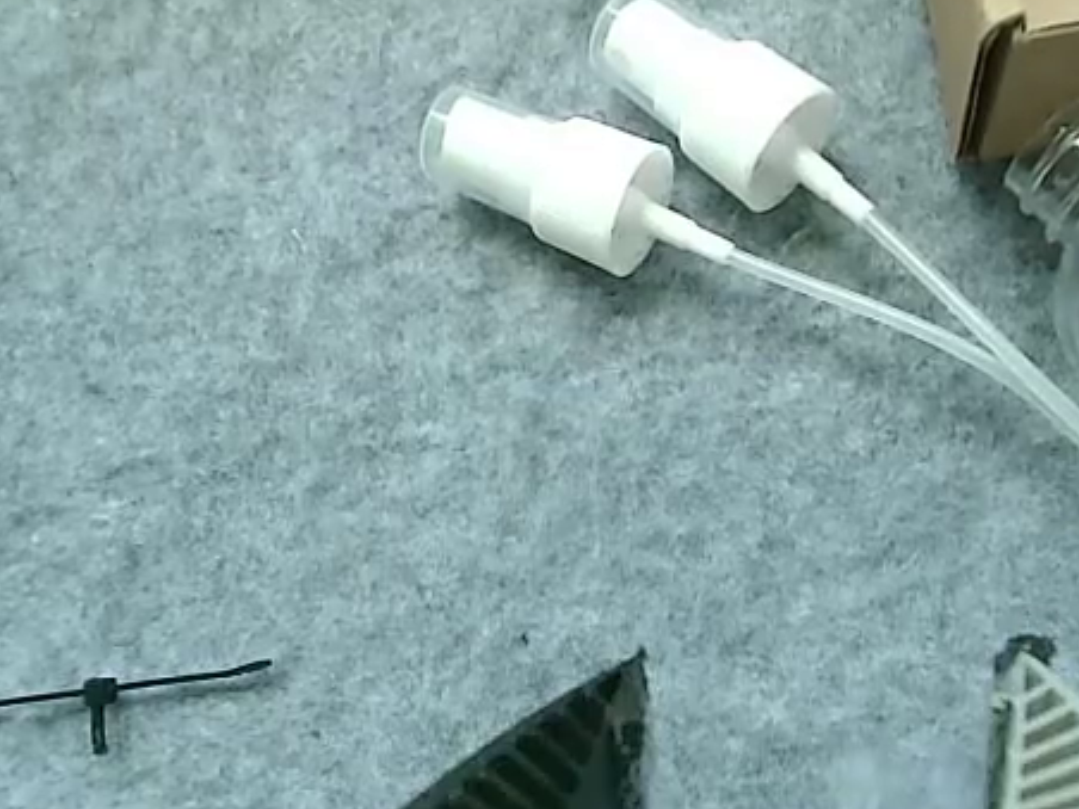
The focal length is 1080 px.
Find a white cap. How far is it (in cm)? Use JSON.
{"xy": [750, 115], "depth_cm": 17.4}
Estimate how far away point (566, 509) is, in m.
0.193
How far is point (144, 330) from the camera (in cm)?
21.1
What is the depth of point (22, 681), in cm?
20.9
